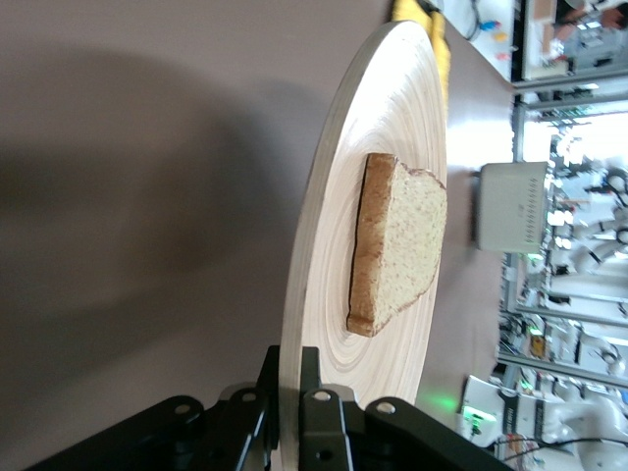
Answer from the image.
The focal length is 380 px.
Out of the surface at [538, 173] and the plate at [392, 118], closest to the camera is the plate at [392, 118].
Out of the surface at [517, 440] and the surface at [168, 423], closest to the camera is the surface at [168, 423].
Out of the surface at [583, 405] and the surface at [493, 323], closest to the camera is the surface at [583, 405].
